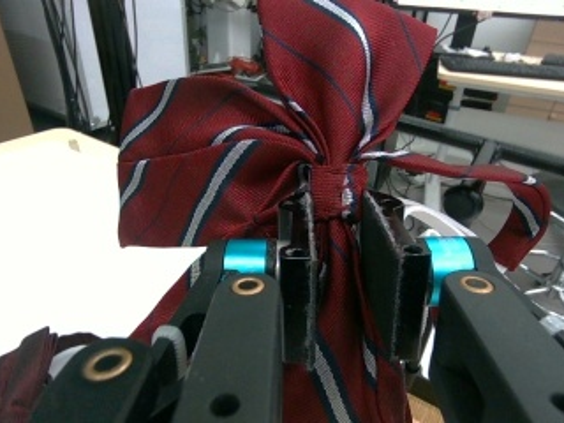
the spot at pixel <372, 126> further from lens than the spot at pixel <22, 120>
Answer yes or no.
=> No
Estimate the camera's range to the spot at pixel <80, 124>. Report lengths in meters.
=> 1.2
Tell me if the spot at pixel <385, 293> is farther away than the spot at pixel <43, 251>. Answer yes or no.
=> No
